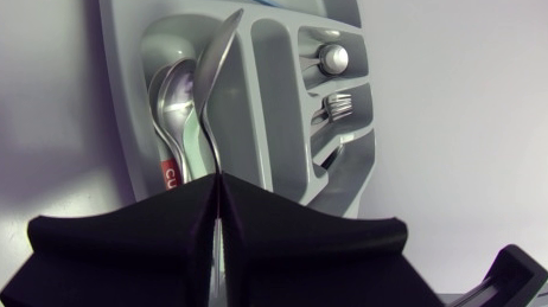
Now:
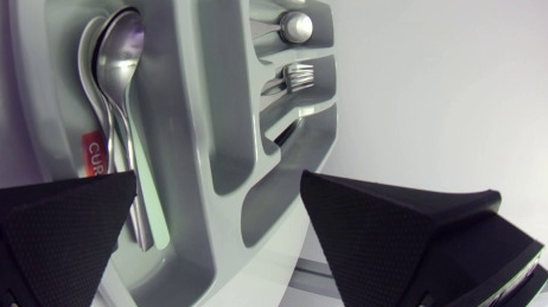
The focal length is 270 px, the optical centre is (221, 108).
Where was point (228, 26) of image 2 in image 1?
[281, 65]
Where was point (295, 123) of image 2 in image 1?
[337, 150]
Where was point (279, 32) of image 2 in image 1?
[319, 65]
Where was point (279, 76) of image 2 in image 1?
[322, 106]
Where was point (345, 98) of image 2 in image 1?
[381, 124]
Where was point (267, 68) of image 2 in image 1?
[315, 99]
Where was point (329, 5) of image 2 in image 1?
[361, 36]
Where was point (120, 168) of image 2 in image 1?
hidden
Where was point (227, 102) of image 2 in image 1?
[282, 132]
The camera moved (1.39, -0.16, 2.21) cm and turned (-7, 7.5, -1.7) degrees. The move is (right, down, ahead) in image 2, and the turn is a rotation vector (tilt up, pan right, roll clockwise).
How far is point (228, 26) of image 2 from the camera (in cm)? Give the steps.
Same point in image 1: (281, 65)
Lens distortion: small
With the camera's turn undone = (281, 65) rotated by (7, -7.5, 1.7) degrees = (248, 33)
Disparity in x = 248 - 228 = 20 px
Pixels from centre = 248 - 221 = 27 px
Depth = (focal length * move right - pixels from centre * move ahead) / disparity = (270 * 1.39 - 27 * 2.21) / 20 = (375.3 - 59.67) / 20 = 315.63 / 20 = 15.8 cm
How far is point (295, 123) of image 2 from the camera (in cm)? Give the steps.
Same point in image 1: (337, 150)
Lens distortion: too large to triangulate
Depth ~ 35.8 cm
